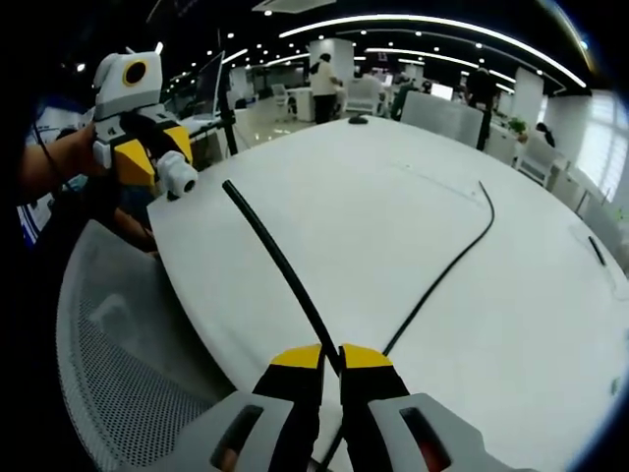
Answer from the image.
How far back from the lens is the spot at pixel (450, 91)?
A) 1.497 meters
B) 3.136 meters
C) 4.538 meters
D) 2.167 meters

D) 2.167 meters

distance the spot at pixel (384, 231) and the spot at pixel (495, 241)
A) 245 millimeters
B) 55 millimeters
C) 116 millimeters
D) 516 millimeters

A) 245 millimeters

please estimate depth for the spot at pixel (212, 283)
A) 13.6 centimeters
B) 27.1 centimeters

B) 27.1 centimeters

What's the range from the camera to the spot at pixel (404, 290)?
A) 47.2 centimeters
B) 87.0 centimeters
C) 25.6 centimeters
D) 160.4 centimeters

C) 25.6 centimeters

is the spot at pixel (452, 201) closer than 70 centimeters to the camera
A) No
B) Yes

B) Yes

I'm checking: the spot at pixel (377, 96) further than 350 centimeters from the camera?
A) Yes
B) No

B) No

